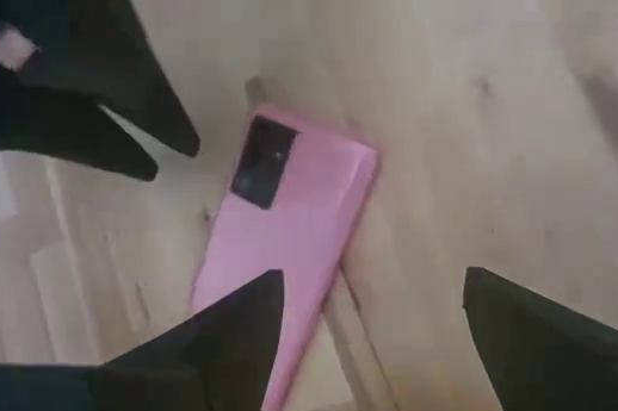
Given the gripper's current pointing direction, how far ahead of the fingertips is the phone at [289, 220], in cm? Around 7.5 centimetres to go.
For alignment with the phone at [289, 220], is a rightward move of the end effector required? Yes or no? No
